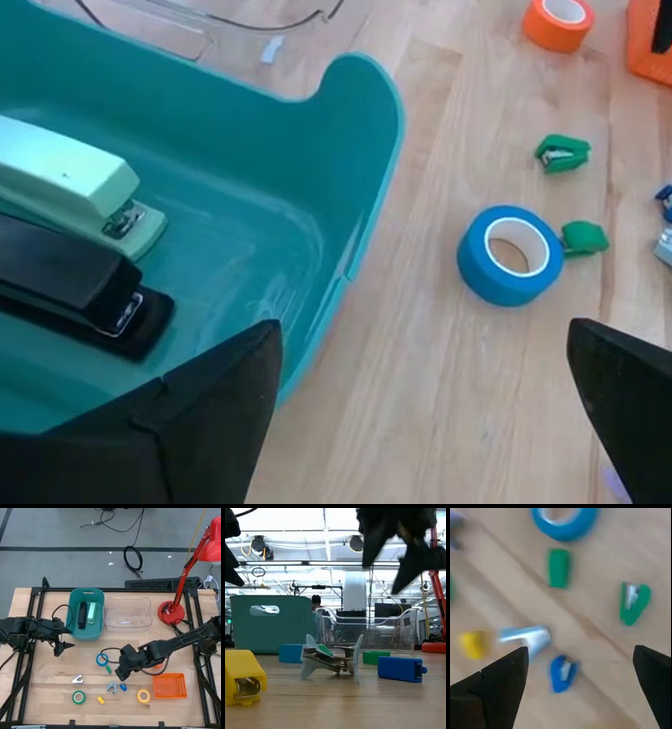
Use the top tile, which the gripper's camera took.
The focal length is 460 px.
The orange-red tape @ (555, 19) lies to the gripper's right.
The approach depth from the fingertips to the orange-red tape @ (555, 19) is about 36 cm.
